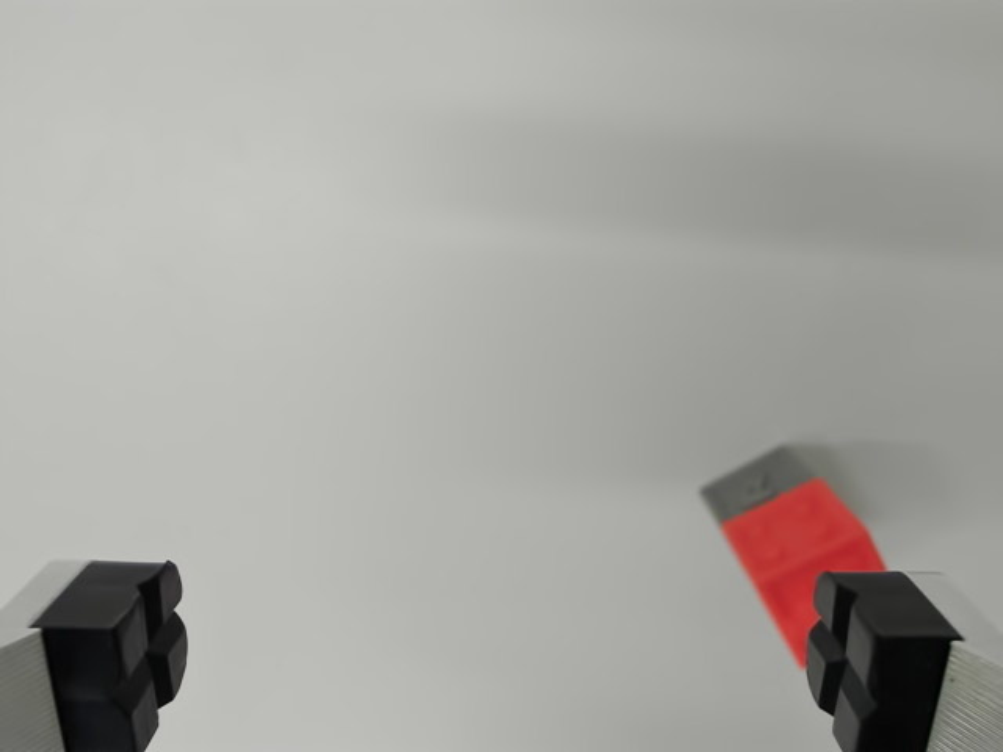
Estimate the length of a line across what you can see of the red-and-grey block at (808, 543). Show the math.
Real size ≈ 5.4 cm
Endpoints: (749, 577), (855, 517)
Size in pixels = √((855 − 749)² + (577 − 517)²) = 122 px
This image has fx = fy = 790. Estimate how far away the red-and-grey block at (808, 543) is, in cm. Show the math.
Distance from the camera = focal length × real size ÷ size in pixels = 790 × 5.4 ÷ 122 = 35.0 cm
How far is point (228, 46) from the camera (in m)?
0.394
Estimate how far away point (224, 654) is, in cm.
48.7
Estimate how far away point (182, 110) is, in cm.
40.2
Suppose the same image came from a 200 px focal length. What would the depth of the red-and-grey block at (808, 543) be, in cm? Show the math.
Distance from the camera = focal length × real size ÷ size in pixels = 200 × 5.4 ÷ 122 = 8.9 cm
